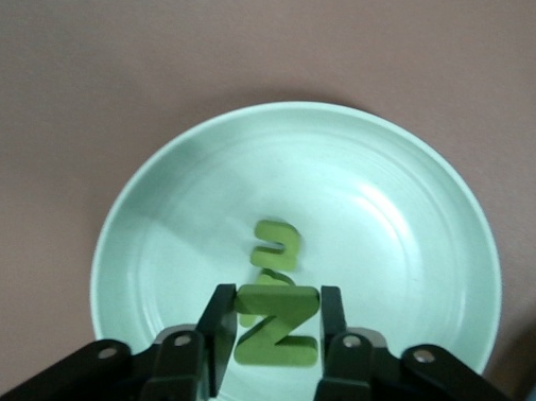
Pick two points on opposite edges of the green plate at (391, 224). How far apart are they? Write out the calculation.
Actual size ≈ 17.8 cm
Edges: (106, 220), (493, 242)
Size in pixels = √((493 - 106)² + (242 - 220)²) = 388 px
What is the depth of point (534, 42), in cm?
20.3
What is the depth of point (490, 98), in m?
0.208
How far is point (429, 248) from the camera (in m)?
0.209
